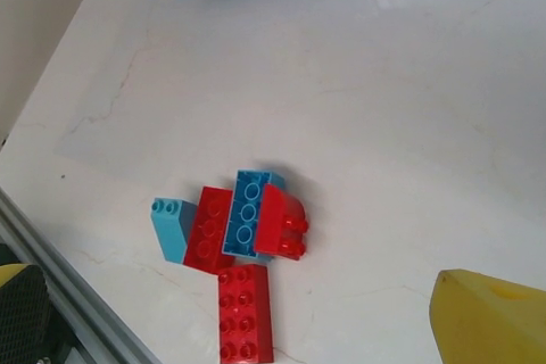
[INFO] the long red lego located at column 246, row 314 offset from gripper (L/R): 0.8 centimeters to the right
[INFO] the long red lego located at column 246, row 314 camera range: 30.4 centimeters
